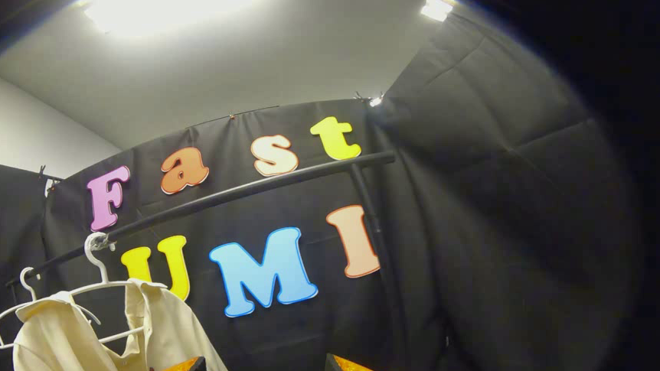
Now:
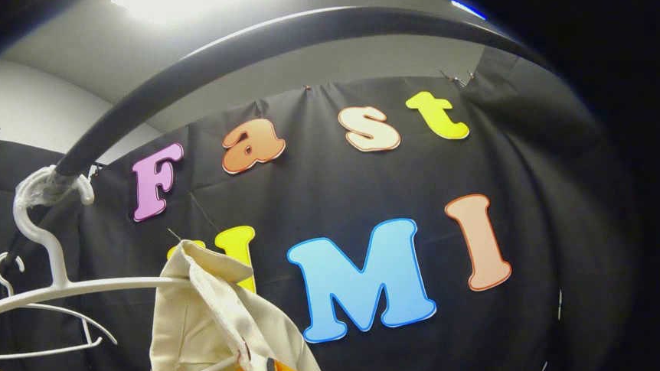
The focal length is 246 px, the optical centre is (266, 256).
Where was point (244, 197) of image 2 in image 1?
[178, 213]
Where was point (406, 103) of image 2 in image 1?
[311, 130]
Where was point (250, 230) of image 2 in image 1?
[183, 238]
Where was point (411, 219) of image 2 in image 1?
[296, 227]
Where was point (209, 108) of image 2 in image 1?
[149, 115]
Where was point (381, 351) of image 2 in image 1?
[282, 322]
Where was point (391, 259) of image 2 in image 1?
[282, 256]
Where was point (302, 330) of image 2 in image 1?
[223, 309]
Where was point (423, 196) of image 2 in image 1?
[309, 208]
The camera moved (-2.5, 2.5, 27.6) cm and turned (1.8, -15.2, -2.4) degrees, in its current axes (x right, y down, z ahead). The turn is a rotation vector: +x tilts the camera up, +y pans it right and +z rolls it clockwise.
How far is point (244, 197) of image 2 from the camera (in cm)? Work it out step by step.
In image 1: (178, 213)
Lens distortion: too large to triangulate
Depth by eye ≈ 71.3 cm
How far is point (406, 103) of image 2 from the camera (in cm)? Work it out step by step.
In image 1: (311, 130)
Lens distortion: too large to triangulate
Depth by eye ≈ 59.2 cm
